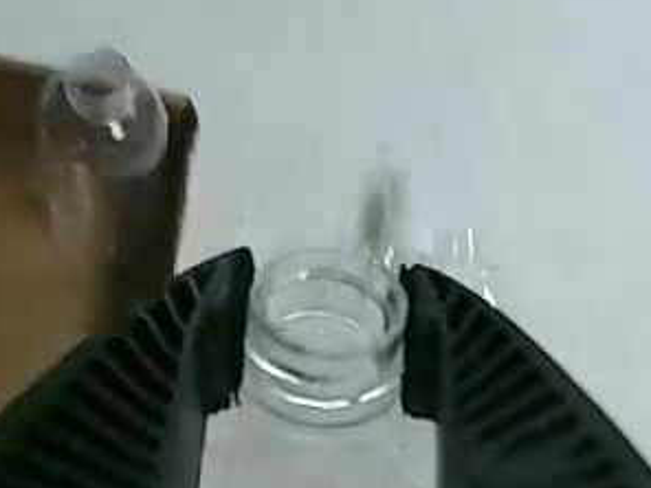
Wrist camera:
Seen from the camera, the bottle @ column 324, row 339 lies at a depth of 13.8 centimeters.
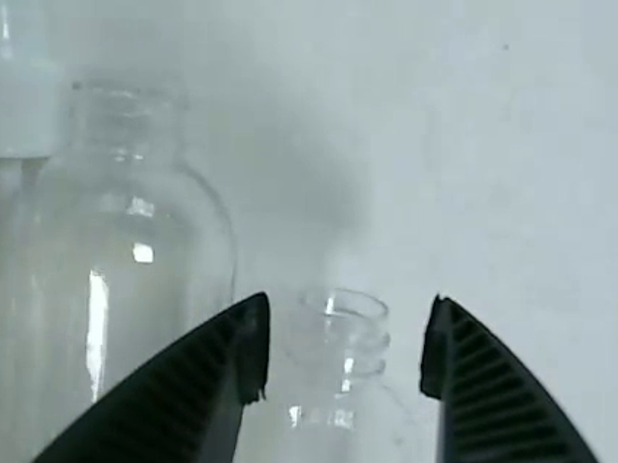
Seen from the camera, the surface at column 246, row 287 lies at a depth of 15.4 centimeters.
